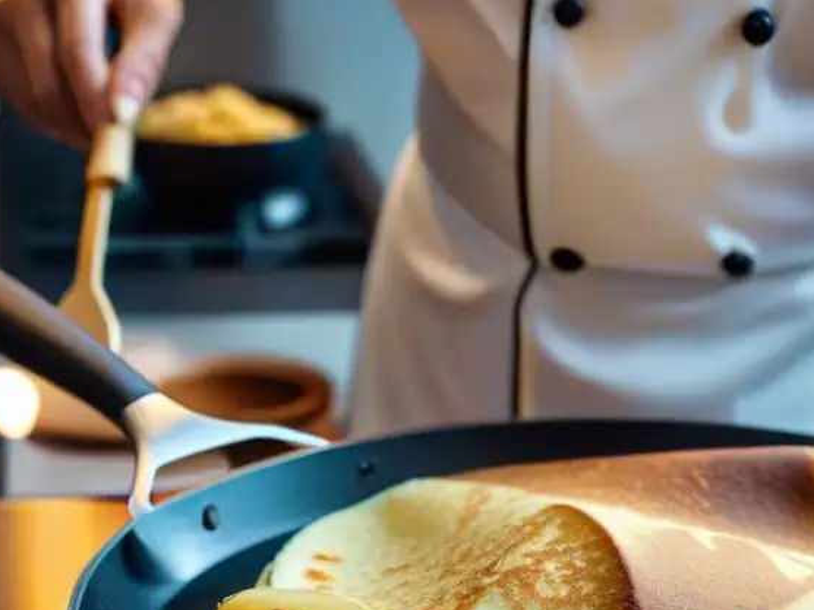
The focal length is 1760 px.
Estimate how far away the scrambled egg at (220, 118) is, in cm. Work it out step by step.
Opposite edges: (136, 126), (306, 127)
Physical size ≈ 23.9 cm
Size in the image = sqrt((306 - 136)^2 + (127 - 126)^2) = 170 px
Distance = focal length * physical size / size in the image = 1760 * 23.9 / 170 = 247.4 cm
